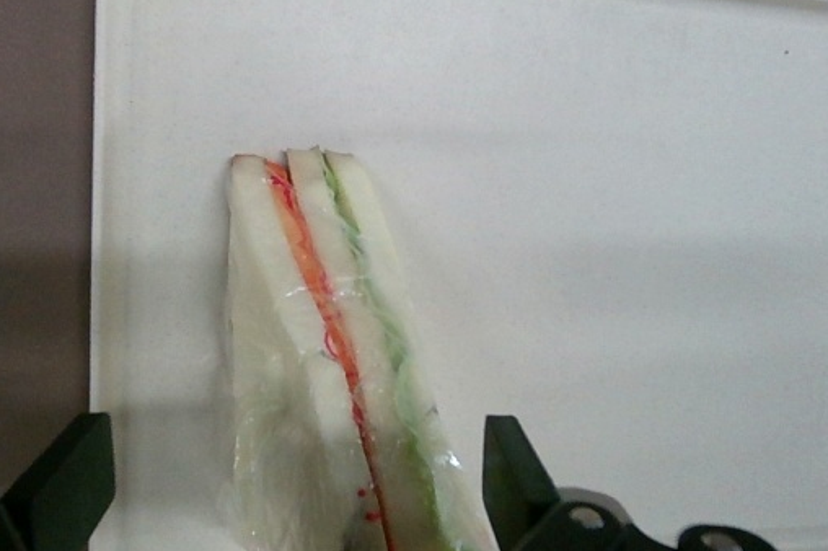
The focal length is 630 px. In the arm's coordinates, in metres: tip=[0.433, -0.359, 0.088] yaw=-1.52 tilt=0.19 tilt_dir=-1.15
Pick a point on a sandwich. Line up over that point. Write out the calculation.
Sandwich: pixel (328, 361)
Spot straight below the gripper: (295, 399)
Error right in the picture ≈ 0.010 m
Error up in the picture ≈ 0.009 m
Picture right, in the arm's axes = (cos(yaw), sin(yaw)) = (cos(-1.52), sin(-1.52)) = (0.051, -0.999)
Picture up, in the arm's axes = (-sin(yaw), cos(yaw)) = (0.999, 0.051)
Move = error right × picture right + error up × picture up = 0.010 × (0.051, -0.999) + 0.009 × (0.999, 0.051) = (0.010, -0.010) m
Target = tip + move = (0.433, -0.359) + (0.010, -0.010) = (0.443, -0.369) m
Distance to move = √(0.010² + (-0.010)²) = 0.014 m
Lined up to begin with (within 0.02 m)? 0.014 < 0.02, so yes
